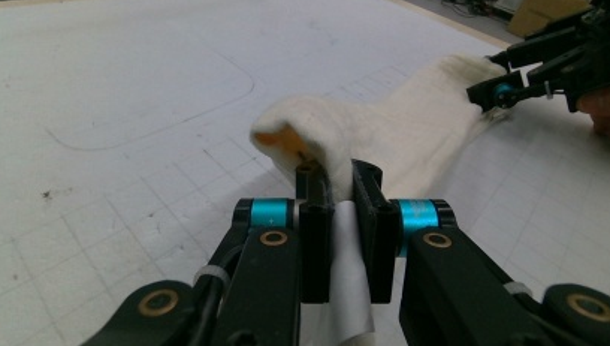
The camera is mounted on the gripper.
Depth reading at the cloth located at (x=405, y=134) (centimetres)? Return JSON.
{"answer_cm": 22.9}
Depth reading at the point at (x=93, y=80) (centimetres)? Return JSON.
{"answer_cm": 23.7}
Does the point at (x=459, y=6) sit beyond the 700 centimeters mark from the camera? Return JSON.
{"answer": false}
